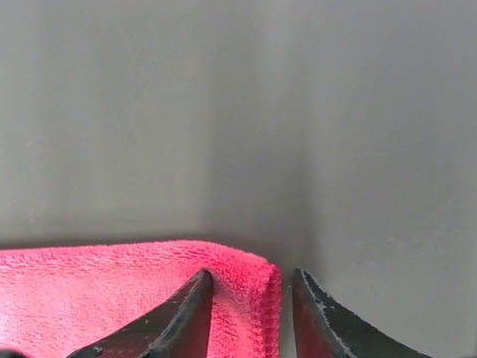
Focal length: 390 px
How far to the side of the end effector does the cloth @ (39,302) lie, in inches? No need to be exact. Left: 3in.
